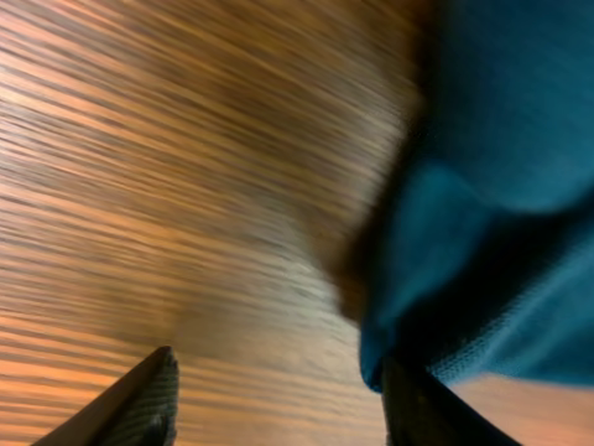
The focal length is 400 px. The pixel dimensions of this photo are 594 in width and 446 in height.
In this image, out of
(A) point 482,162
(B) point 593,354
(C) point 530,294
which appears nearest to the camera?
(A) point 482,162

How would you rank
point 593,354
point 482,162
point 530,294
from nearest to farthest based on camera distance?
point 482,162 → point 530,294 → point 593,354

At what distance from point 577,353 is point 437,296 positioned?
2.70 inches

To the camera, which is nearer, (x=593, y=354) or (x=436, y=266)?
(x=436, y=266)

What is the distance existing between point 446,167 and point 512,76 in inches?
0.71

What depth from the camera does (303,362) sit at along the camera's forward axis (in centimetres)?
11.2

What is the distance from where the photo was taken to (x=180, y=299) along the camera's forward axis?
87 mm

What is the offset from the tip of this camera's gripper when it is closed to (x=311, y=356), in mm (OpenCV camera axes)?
(8, 3, 16)

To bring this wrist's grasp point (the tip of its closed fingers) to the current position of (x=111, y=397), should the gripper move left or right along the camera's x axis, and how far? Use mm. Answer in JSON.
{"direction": "left", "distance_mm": 27}

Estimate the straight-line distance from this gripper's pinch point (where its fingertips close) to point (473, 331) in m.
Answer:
0.048

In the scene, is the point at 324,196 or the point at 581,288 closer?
the point at 324,196

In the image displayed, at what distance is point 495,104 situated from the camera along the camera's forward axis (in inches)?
2.61

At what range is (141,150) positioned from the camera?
64 millimetres

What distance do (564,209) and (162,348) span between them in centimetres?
9.1

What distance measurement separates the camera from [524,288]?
9.3 centimetres

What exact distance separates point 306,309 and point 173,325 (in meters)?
0.031

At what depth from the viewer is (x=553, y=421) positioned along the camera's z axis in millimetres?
181

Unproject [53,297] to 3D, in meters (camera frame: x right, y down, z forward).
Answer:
(-0.050, 0.015, 0.080)

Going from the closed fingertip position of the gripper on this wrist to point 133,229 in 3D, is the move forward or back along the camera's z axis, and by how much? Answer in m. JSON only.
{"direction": "back", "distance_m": 0.022}

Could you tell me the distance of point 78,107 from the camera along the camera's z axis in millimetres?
58

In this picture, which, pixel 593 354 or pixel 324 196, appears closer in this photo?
pixel 324 196

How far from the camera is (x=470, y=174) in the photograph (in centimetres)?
7.5

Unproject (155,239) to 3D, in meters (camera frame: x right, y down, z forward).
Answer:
(-0.027, 0.003, 0.076)

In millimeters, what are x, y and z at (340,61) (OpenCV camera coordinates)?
(7, -25, 62)

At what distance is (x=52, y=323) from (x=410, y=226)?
7.8cm

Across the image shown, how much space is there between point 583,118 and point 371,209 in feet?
0.127

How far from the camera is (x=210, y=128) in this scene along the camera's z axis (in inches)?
2.54
